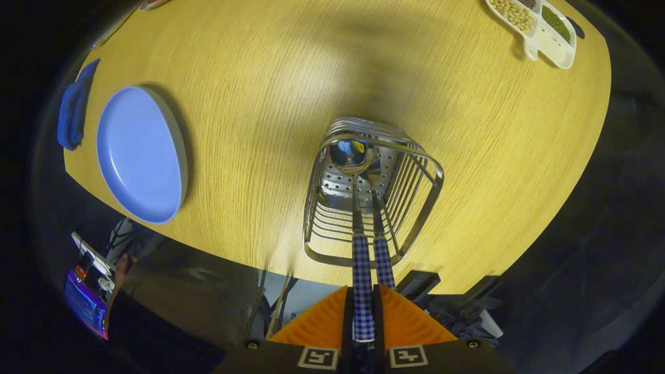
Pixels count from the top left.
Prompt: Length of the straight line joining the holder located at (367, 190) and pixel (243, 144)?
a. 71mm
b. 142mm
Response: b. 142mm

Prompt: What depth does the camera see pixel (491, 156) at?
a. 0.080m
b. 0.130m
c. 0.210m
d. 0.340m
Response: c. 0.210m

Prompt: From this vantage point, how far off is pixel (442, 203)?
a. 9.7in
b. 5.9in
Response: a. 9.7in

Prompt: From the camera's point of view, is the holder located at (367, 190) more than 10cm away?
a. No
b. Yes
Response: b. Yes

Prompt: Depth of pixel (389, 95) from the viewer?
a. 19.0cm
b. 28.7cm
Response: a. 19.0cm

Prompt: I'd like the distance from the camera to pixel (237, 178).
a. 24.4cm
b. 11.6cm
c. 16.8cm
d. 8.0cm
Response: a. 24.4cm

